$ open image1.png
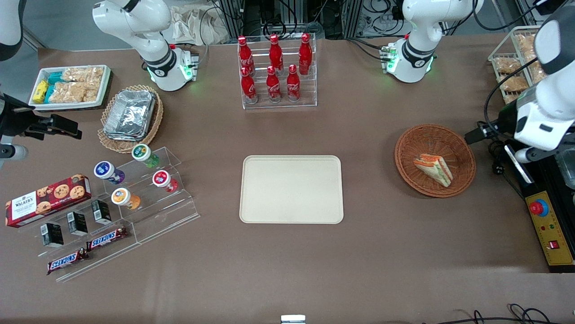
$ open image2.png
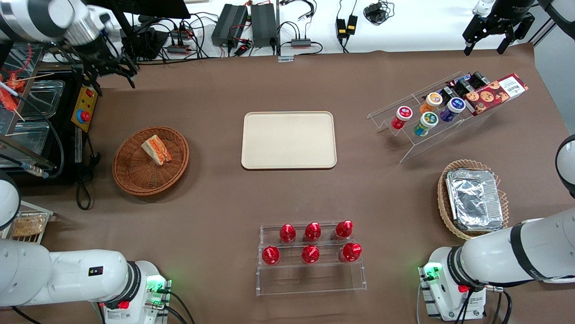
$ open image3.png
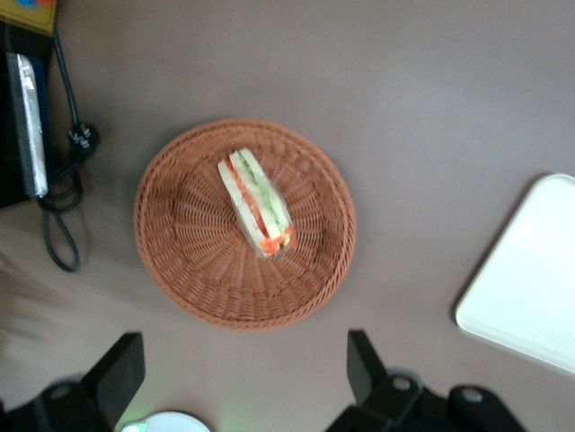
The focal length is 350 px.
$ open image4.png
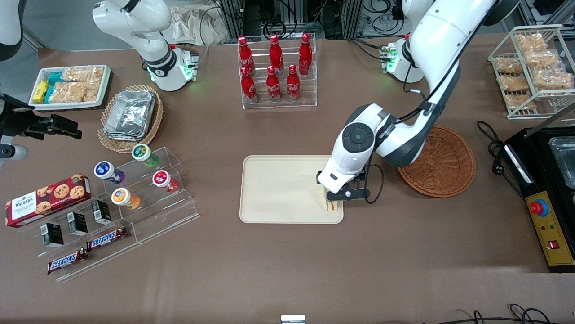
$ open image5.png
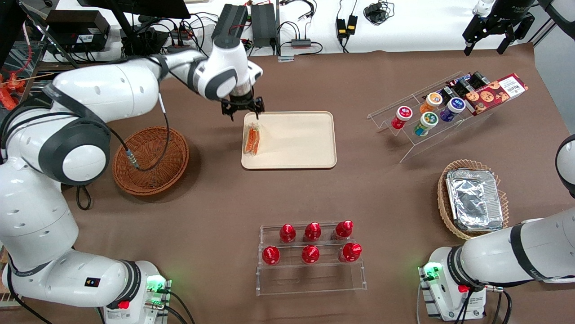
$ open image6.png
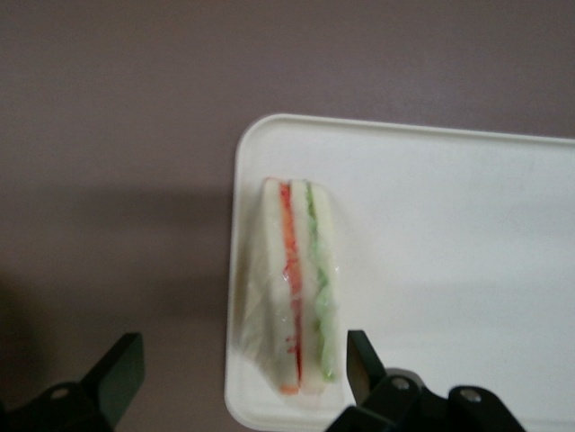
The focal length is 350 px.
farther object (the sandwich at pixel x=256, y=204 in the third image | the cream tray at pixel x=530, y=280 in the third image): the cream tray
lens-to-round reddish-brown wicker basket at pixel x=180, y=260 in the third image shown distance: 511 millimeters
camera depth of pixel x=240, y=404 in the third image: 606 millimeters
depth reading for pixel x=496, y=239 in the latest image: 289 millimeters
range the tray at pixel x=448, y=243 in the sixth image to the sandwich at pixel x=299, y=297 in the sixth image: 141 millimeters
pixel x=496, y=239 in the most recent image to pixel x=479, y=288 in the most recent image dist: 44 millimeters
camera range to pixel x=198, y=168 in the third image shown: 478 millimeters
